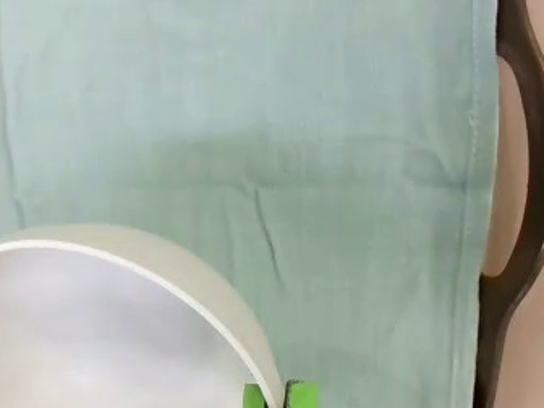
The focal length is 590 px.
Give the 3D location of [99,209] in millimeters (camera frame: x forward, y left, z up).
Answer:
(247, 74, -2)

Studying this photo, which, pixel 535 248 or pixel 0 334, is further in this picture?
pixel 535 248

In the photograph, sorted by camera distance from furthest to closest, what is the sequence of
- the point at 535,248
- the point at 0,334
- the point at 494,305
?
the point at 494,305
the point at 535,248
the point at 0,334

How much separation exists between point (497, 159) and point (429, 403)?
111 millimetres

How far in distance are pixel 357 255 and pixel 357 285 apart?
1.4 centimetres

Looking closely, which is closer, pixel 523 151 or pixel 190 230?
pixel 523 151

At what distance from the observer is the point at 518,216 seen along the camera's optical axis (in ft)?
0.736

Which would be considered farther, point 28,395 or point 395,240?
point 395,240

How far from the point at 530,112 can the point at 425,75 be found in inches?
1.65

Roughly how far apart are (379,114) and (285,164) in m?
0.041

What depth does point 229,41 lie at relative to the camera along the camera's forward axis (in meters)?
0.218

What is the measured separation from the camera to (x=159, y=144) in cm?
23.3

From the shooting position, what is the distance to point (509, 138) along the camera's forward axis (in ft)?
0.709

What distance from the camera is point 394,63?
8.30 inches

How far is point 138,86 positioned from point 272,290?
10.1 cm

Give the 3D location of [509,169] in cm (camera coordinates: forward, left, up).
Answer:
(22.0, -9.3, 1.5)

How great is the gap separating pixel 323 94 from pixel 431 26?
0.048 metres

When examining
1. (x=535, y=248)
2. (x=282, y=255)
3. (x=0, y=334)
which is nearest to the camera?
(x=0, y=334)

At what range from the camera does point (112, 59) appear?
22.6 centimetres

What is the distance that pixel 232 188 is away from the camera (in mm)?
235

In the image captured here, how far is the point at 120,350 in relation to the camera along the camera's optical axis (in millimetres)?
177

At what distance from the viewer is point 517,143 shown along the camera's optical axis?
0.216m

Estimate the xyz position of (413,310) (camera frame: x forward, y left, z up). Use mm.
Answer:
(241, -60, -44)
